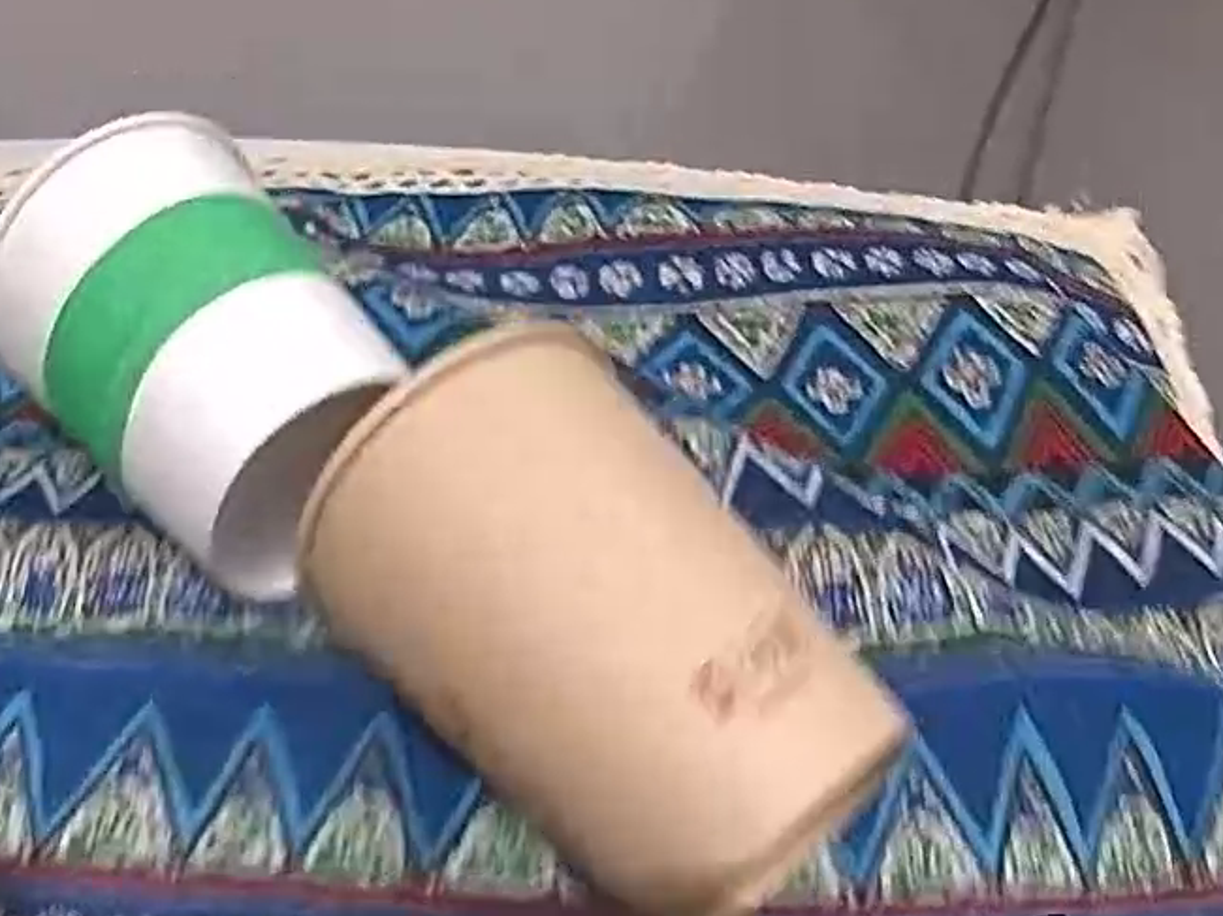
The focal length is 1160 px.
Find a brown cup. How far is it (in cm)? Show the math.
Pixel: (518, 550)
Edges: (380, 403), (814, 844)
Span in the image = sqrt((814 - 380)^2 + (844 - 403)^2) = 619 px
True span ≈ 9.1 cm
Distance from the camera = focal length * true span / span in the image = 1160 * 9.1 / 619 = 17.1 cm
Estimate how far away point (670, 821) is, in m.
0.16
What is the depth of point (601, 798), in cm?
16.3
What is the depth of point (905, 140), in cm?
96.5
